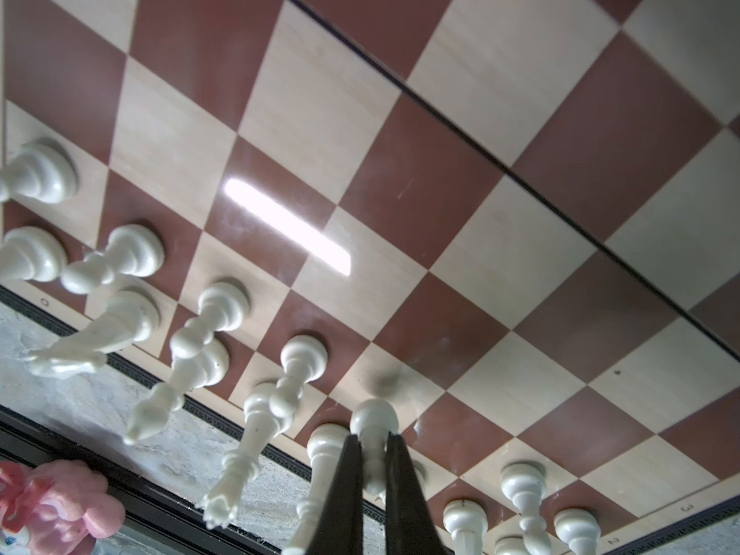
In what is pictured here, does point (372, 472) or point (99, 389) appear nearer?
point (372, 472)

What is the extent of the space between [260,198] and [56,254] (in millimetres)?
75

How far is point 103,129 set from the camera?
0.087 metres

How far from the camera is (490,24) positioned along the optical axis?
6.4 cm

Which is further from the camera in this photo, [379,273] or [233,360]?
[233,360]

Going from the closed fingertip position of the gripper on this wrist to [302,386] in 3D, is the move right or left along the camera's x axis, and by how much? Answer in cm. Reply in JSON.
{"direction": "left", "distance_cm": 2.1}

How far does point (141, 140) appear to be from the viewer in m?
0.087

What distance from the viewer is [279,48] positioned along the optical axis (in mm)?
72

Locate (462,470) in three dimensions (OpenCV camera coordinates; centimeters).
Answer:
(3.7, 7.1, 12.4)

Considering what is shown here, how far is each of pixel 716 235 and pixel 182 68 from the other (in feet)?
0.446

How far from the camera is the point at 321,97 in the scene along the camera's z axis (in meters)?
0.075

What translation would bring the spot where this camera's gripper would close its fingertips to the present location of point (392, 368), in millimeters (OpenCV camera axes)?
(8, -20, 13)

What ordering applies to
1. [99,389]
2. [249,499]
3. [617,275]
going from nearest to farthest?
[617,275]
[99,389]
[249,499]

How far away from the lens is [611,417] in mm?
102

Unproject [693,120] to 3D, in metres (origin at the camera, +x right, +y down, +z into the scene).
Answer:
(0.070, -0.032, 0.066)

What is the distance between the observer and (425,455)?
0.124 metres

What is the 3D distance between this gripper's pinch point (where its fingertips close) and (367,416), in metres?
0.009

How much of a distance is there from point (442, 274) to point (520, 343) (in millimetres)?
32

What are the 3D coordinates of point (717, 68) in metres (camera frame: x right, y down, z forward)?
(0.070, -0.040, 0.062)

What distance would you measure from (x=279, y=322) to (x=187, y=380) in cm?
3.5

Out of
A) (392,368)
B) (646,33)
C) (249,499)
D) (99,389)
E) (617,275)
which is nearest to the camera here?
(646,33)

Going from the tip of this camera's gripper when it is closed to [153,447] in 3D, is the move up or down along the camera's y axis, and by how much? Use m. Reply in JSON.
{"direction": "down", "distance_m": 0.040}

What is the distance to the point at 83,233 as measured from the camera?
0.338 feet

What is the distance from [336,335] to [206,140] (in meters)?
0.065

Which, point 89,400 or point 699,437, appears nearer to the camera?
point 699,437

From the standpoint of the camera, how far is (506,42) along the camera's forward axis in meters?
0.065

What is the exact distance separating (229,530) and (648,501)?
22.4cm
